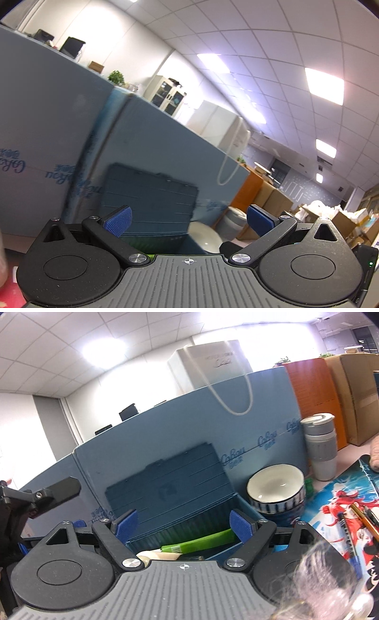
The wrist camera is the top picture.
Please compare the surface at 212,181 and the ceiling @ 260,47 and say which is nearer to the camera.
The surface at 212,181
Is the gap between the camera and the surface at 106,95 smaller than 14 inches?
Yes
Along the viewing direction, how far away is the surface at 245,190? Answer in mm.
Approximately 653 millimeters
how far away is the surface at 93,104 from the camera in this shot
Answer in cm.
Approximately 18.1 centimeters
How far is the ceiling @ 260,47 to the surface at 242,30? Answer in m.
Approximately 0.369 meters
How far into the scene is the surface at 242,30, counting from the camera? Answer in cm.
Approximately 179.4 centimeters
